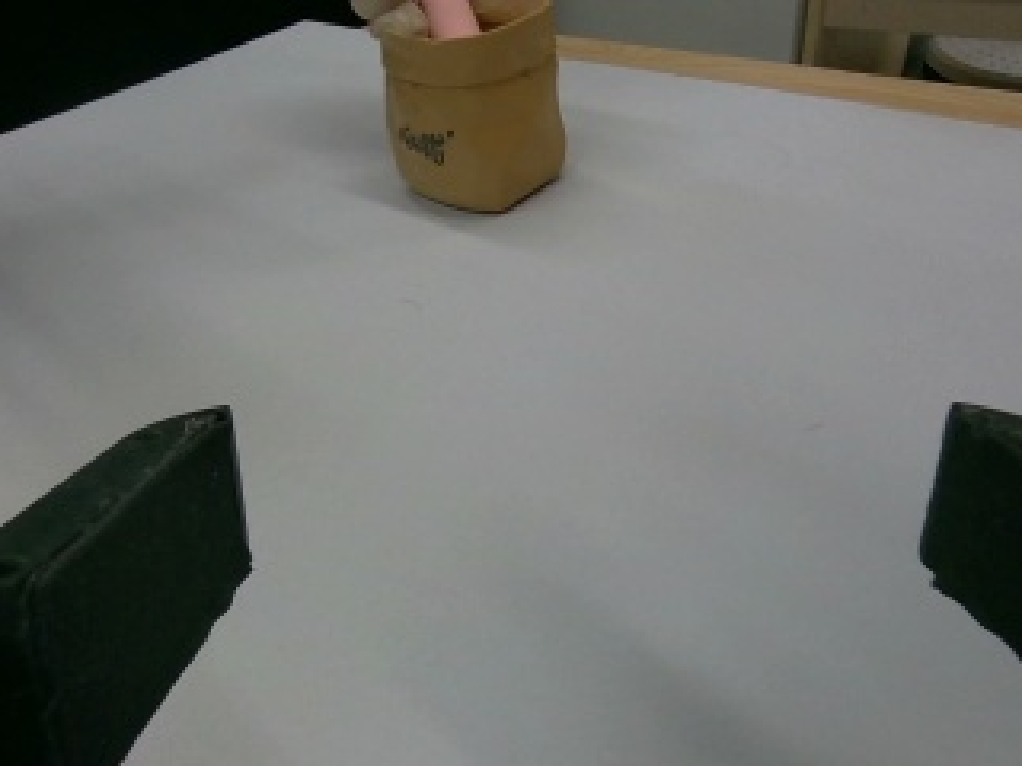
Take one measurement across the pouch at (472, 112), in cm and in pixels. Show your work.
Physical span ≈ 7.4 cm
Edges: (391, 121), (556, 103)
Span in the image = √((556 − 391)² + (121 − 103)²) = 166 px
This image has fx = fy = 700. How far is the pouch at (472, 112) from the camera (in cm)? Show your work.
Distance from the camera = focal length × physical span / span in the image = 700 × 7.4 / 166 = 31.2 cm
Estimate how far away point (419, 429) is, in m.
0.220
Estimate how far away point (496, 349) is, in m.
0.245
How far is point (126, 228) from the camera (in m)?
0.360
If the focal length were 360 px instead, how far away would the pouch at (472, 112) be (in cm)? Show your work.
Distance from the camera = focal length × physical span / span in the image = 360 × 7.4 / 166 = 16.0 cm
